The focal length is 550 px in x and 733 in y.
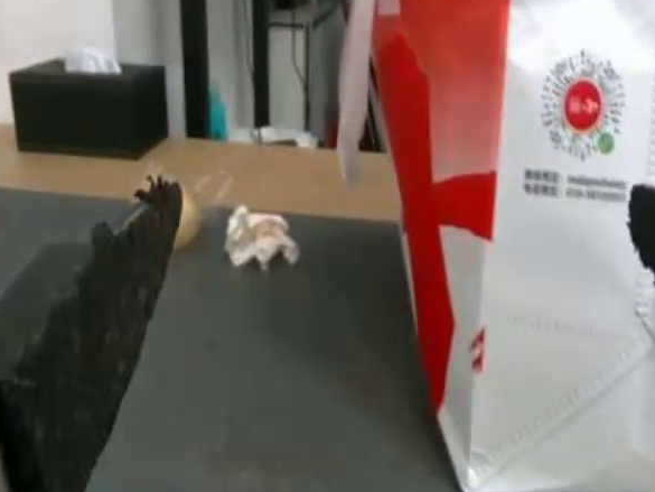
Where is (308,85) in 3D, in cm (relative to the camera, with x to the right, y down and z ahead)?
(-7.1, -48.5, 216.1)

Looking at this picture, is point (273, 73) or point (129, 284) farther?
point (273, 73)

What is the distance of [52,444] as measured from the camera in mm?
81

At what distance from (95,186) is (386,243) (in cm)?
41.6

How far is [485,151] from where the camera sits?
30.8cm

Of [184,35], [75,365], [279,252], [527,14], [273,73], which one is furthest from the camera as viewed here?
[273,73]

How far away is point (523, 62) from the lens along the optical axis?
0.956 ft

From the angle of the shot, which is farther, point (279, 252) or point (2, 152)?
point (2, 152)

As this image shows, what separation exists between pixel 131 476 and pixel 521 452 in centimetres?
25.5

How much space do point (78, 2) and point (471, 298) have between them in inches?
33.74

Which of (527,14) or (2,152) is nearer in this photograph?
(527,14)

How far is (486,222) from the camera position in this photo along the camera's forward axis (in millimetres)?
314

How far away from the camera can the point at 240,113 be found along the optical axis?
59.77 inches

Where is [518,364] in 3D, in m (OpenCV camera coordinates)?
(0.117, 0.054, 0.327)

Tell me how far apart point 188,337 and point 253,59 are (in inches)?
47.05

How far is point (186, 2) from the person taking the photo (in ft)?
3.395

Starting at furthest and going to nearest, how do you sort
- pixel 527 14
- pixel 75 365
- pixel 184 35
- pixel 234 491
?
pixel 184 35
pixel 234 491
pixel 527 14
pixel 75 365

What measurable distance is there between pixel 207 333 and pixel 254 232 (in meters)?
0.120

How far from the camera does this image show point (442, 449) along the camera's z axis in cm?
39.1

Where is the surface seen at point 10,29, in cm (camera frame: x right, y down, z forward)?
(-54.8, -28.4, 96.5)

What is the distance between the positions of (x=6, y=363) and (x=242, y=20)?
4.852 ft

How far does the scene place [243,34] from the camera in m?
1.476

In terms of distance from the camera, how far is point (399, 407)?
0.426 m
